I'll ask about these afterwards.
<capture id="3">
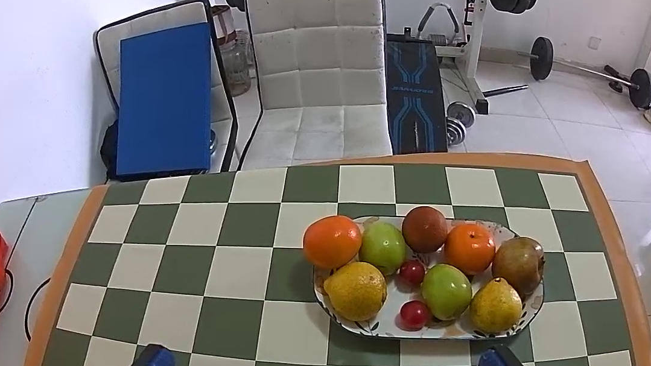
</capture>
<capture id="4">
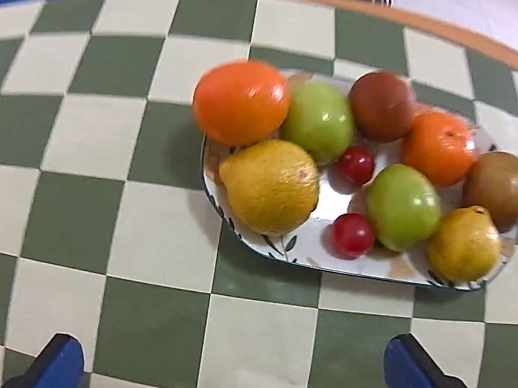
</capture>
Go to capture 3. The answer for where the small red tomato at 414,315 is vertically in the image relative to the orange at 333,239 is down.
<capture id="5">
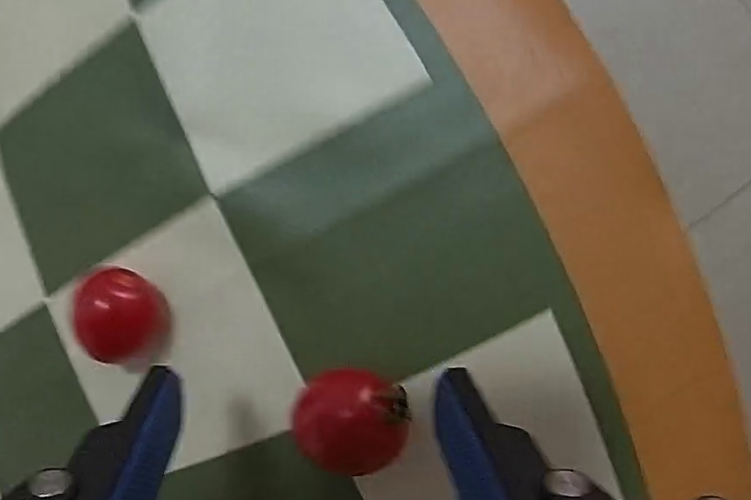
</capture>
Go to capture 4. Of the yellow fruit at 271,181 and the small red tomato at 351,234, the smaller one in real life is the small red tomato.
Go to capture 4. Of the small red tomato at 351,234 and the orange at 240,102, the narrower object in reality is the small red tomato.
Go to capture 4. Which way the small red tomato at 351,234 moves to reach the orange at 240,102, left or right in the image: left.
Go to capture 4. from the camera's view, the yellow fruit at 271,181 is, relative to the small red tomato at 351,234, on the left.
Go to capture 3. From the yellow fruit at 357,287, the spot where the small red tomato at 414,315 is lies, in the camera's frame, 63 mm right, 32 mm down and 15 mm forward.
